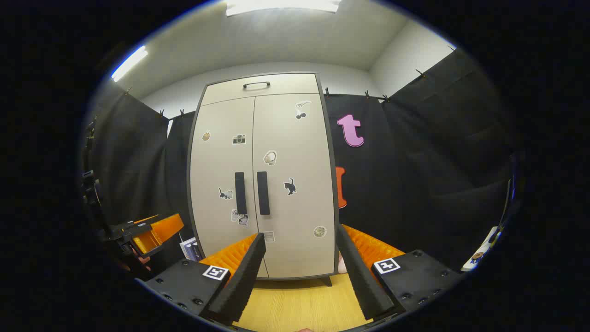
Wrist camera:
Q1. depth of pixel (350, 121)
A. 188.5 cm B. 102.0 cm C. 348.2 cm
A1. B

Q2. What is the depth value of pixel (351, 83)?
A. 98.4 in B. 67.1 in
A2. B

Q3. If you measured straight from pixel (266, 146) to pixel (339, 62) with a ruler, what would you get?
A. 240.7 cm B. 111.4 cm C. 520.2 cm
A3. A

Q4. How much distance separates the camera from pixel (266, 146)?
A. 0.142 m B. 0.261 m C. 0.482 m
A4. C

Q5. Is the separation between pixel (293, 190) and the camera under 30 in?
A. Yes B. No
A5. A

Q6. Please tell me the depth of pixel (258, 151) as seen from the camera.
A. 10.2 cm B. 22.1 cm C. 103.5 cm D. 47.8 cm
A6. D

